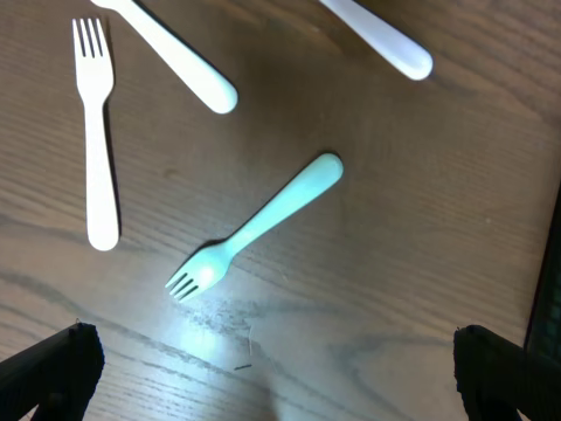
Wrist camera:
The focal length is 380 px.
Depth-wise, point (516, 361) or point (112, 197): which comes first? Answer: Point (516, 361)
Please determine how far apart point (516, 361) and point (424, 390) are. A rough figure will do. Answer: 10 inches
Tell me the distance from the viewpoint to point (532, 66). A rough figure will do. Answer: 11 inches
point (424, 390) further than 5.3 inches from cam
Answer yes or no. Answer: Yes
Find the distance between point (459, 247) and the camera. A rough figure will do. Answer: 12 inches
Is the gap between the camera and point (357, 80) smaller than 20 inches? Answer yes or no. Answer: Yes
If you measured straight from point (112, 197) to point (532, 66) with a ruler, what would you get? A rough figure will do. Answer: 13 inches
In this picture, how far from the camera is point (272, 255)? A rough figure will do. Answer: 11 inches
